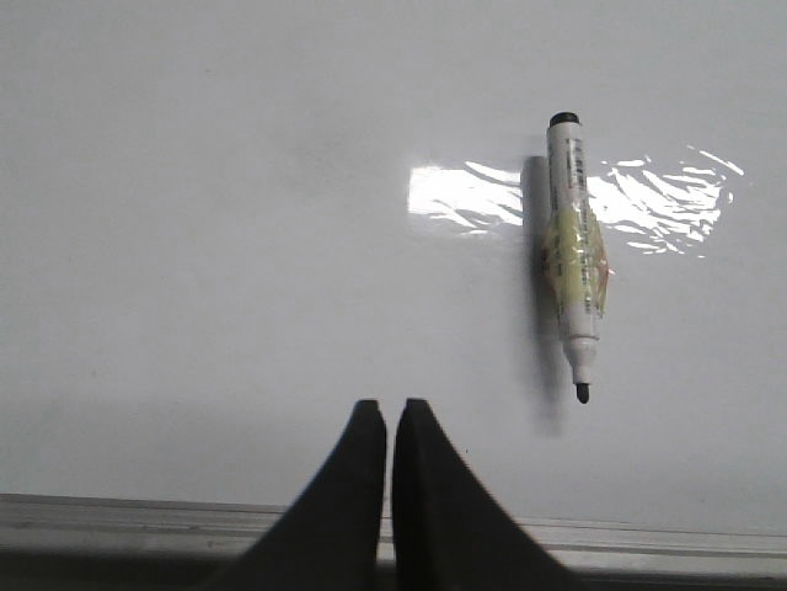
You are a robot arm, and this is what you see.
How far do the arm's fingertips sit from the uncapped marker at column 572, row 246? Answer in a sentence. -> I'd put it at 17 cm.
